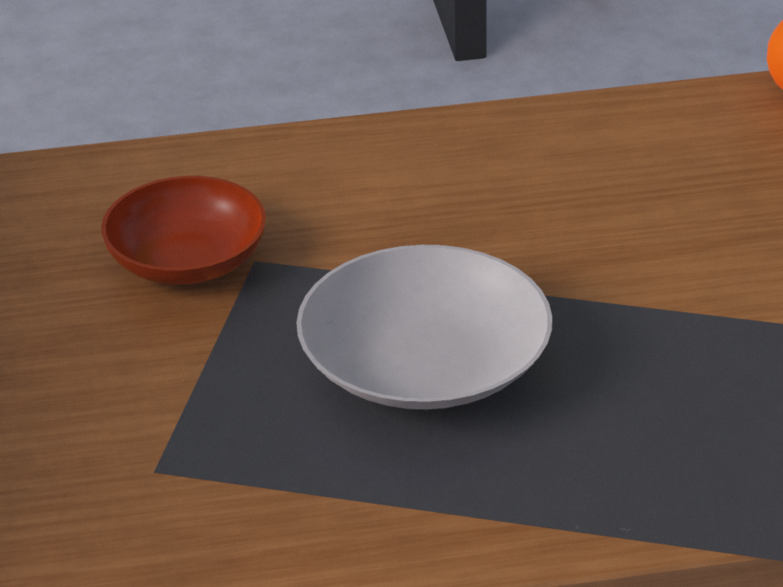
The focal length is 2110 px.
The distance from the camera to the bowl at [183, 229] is 1.48 m.
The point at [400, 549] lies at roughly 1.22 m from the camera.
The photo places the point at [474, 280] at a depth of 1.40 m.
